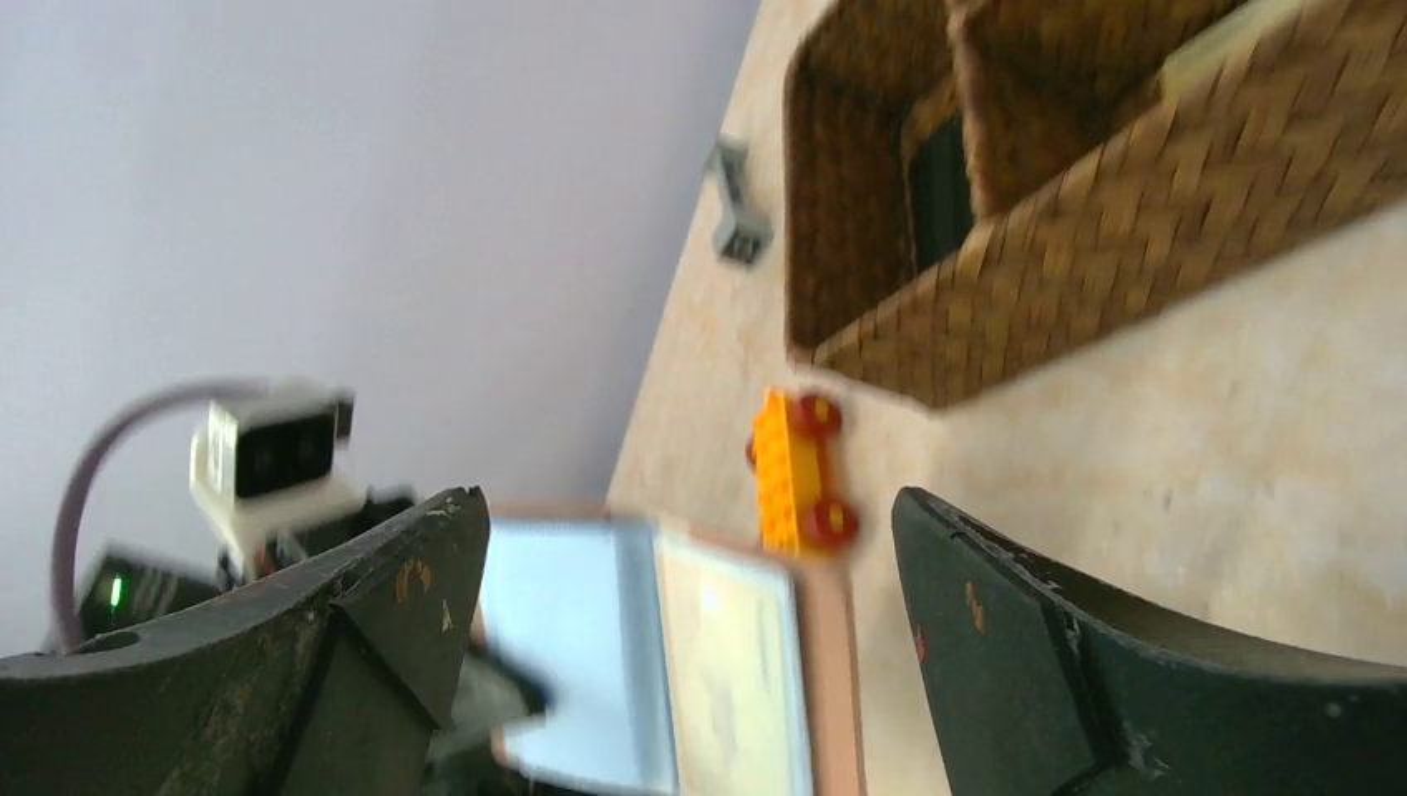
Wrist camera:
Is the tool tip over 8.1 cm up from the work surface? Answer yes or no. yes
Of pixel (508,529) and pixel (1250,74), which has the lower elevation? pixel (1250,74)
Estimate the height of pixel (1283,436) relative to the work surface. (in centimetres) 0.0 cm
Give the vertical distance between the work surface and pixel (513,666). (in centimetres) 16.3 cm
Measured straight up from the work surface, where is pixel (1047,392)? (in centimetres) 0.0 cm
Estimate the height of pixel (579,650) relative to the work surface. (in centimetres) 14.8 cm
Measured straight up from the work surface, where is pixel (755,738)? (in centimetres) 11.1 cm
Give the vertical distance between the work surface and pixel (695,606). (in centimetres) 12.8 cm
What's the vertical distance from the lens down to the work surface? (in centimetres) 22.6 cm
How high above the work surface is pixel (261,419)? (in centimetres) 26.8 cm
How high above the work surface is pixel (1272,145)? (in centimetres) 5.0 cm
